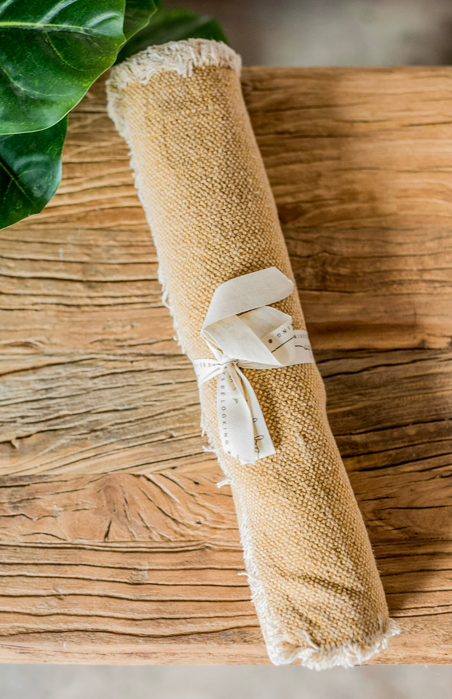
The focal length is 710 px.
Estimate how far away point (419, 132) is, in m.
0.508
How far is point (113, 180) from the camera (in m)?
0.493
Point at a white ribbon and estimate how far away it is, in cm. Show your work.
Position in the image: (247, 350)
Endpoints: (238, 458), (257, 271)
Span in pixels = √((257 − 238)² + (458 − 271)²) = 188 px
True span ≈ 10.7 cm
Distance = focal length × true span ÷ span in pixels = 710 × 10.7 ÷ 188 = 40.4 cm
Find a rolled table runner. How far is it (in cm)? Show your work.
Position in the image: (239, 352)
Endpoints: (166, 44), (347, 665)
Span in pixels = √((347 − 166)² + (665 − 44)²) = 647 px
True span ≈ 37.4 cm
Distance = focal length × true span ÷ span in pixels = 710 × 37.4 ÷ 647 = 41.0 cm
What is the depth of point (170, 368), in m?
0.475
